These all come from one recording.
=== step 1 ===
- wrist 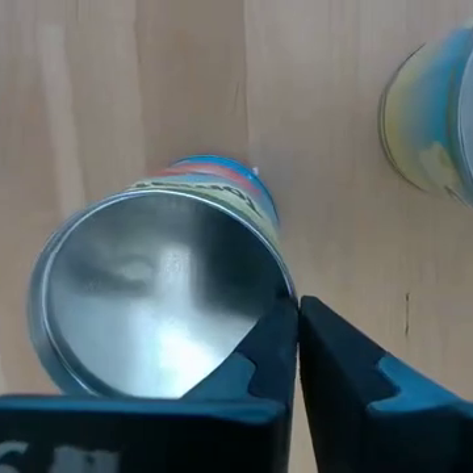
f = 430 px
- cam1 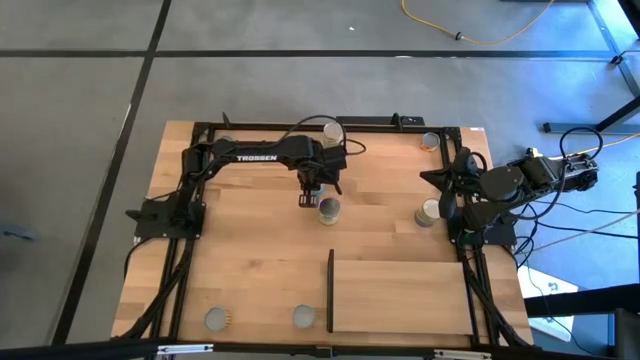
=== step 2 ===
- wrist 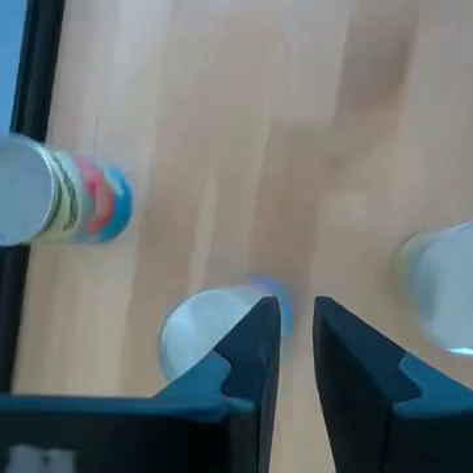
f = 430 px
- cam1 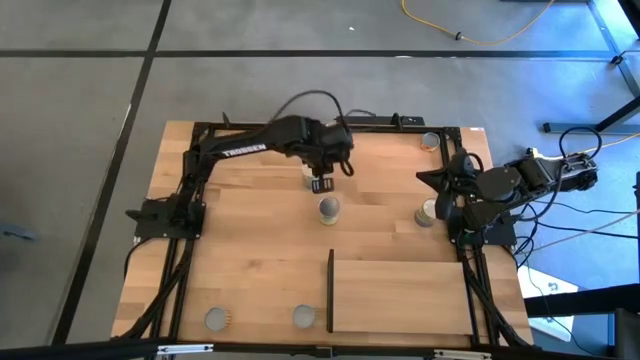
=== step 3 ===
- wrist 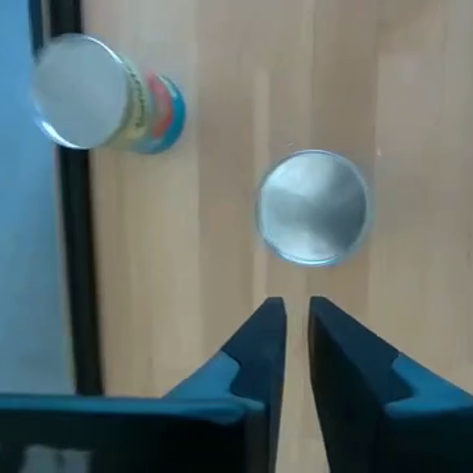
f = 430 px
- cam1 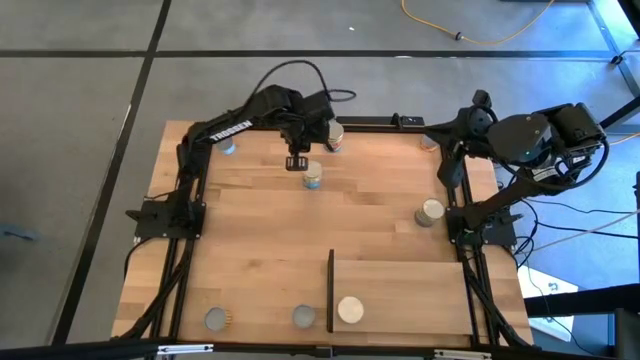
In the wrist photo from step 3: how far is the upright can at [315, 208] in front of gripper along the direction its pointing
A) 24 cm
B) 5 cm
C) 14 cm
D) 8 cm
C
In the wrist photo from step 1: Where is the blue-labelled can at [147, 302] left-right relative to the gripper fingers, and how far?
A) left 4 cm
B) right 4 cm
A
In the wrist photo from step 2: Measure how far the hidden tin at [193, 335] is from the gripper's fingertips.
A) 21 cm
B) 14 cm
B
